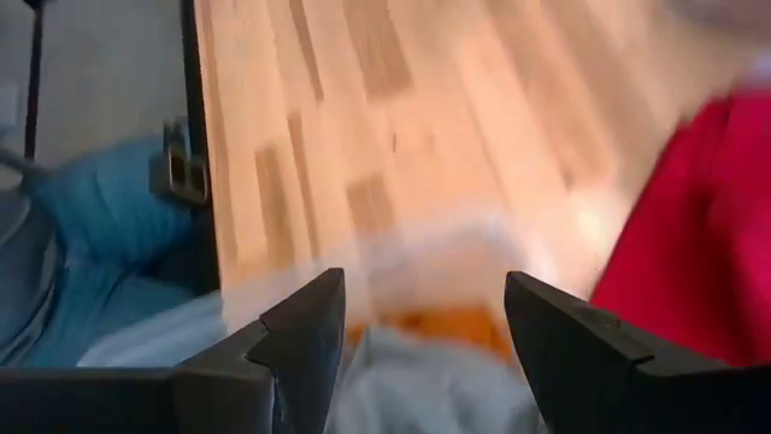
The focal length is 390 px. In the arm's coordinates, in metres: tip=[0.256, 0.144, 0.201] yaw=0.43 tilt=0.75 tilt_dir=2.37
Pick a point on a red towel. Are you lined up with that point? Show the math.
Red towel: at (683, 285)
Going straight down, the gripper lands at: (490, 328)
Gap right in the picture ≈ 0.133 m
Gap up in the picture ≈ 0.025 m
Picture right, in the arm's axes = (cos(yaw), sin(yaw)) = (cos(0.43), sin(0.43)) = (0.909, 0.417)
Picture up, in the arm's axes = (-sin(yaw), cos(yaw)) = (-0.417, 0.909)
Move = gap right × picture right + gap up × picture up = 0.133 × (0.909, 0.417) + 0.025 × (-0.417, 0.909) = (0.110, 0.078) m
New position = tip + move = (0.256, 0.144) + (0.110, 0.078) = (0.366, 0.222) m
Length of the move = √(0.110² + 0.078²) = 0.135 m
Lined up (within 0.02 m)? 0.135 ≥ 0.02, so no
